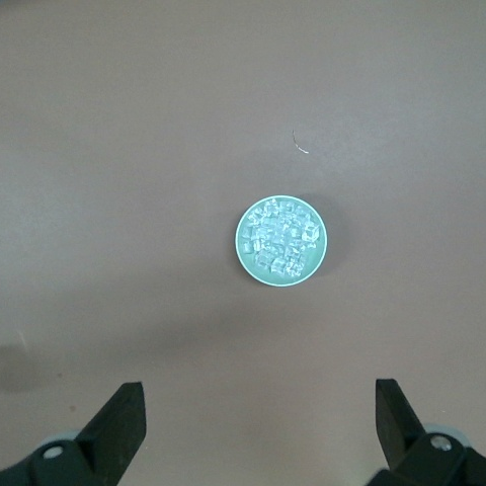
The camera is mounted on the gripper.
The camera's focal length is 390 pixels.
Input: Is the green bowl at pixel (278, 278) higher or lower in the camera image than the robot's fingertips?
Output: Higher.
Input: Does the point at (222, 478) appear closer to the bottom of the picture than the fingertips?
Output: Yes.
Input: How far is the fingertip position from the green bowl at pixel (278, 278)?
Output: 43 centimeters.
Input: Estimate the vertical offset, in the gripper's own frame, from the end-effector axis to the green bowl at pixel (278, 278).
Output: 4 centimeters down.
